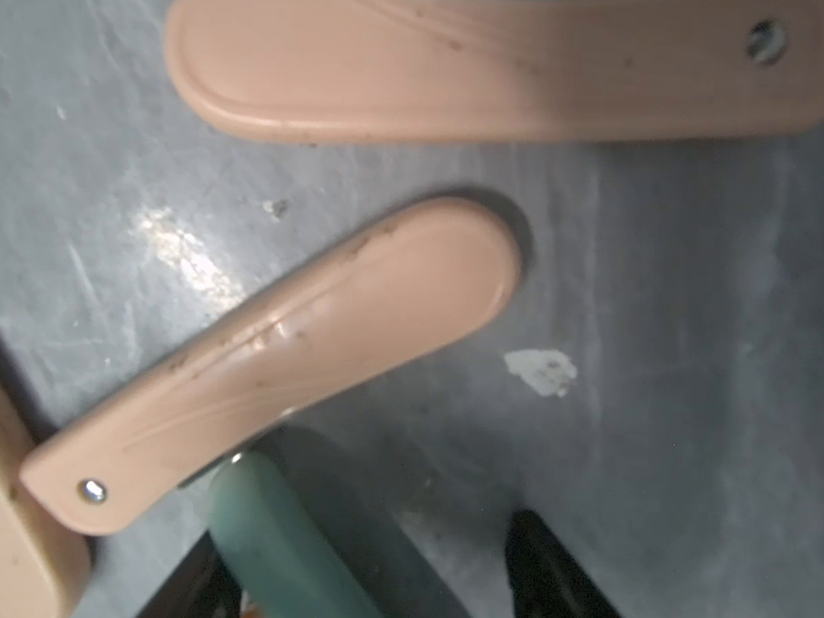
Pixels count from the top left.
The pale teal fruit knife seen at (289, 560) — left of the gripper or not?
Yes.
